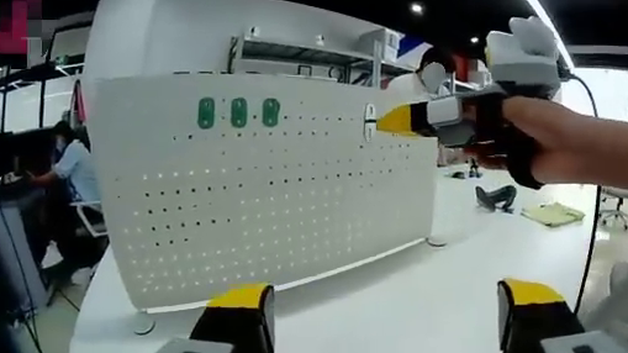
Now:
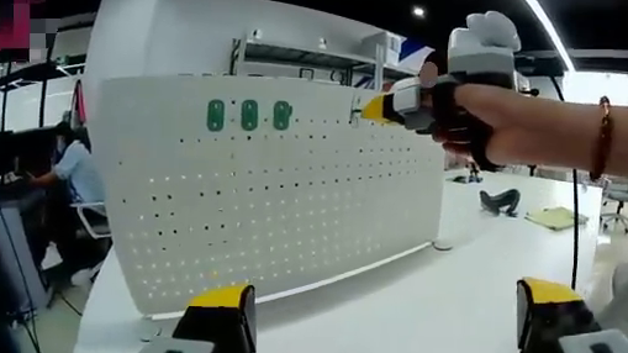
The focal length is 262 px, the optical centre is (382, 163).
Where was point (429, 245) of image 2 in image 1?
[423, 241]
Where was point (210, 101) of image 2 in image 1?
[201, 99]
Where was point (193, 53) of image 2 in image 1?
[191, 51]
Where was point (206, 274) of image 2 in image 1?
[198, 269]
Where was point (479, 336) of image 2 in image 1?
[468, 334]
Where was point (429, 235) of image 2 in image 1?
[423, 231]
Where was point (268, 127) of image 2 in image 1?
[257, 124]
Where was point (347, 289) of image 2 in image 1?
[338, 285]
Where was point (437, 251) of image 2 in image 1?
[431, 247]
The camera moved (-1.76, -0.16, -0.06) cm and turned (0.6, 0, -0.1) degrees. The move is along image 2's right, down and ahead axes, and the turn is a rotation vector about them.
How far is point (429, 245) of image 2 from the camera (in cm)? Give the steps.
In image 1: (423, 241)
Lens distortion: small
Corrected for the turn = (423, 241) rotated by (-0.6, 0, 0.1) degrees = (423, 244)
Shift in x = 423 - 429 = -6 px, too small to triangulate
Depth by eye: about 66.7 cm
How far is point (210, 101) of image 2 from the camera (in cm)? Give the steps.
In image 1: (201, 99)
Lens distortion: too large to triangulate
Depth by eye: about 29.9 cm
